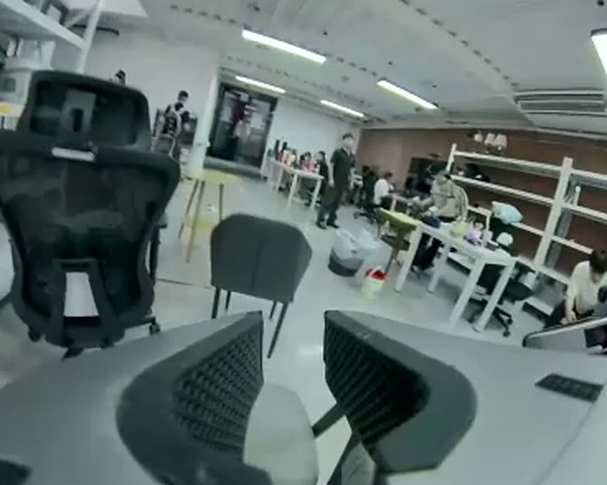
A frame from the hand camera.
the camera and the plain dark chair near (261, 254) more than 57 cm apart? Yes
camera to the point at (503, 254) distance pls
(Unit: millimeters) 1789 mm
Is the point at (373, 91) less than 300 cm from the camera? No
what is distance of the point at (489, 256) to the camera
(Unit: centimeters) 170.5 cm
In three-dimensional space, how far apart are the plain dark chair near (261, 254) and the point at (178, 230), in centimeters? 190.5 cm
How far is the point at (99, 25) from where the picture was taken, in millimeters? 2487 mm
